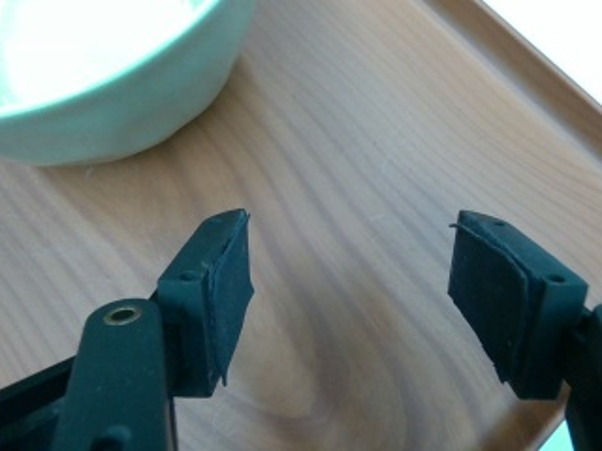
less depth (the tray at x=482, y=121 vs the bowl at x=104, y=104): the bowl
the point at x=482, y=61 depth: 15.5 cm
d(the bowl at x=104, y=104, the point at x=523, y=371): 10.0 cm
the point at x=245, y=94 observed depth: 15.0 cm
